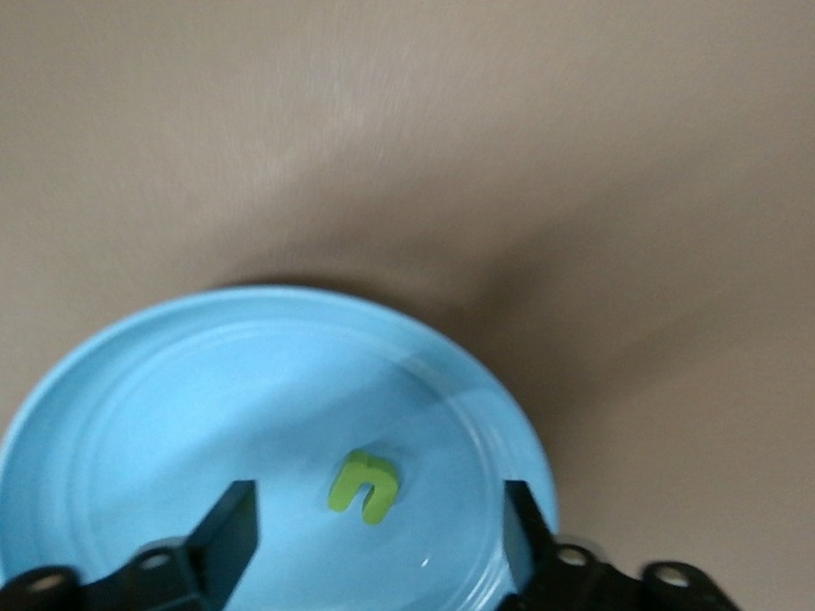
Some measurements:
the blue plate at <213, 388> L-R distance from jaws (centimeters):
6.1 left
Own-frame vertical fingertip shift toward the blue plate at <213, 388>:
up
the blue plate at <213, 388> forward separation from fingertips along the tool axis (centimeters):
1.6
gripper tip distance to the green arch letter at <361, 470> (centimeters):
2.0
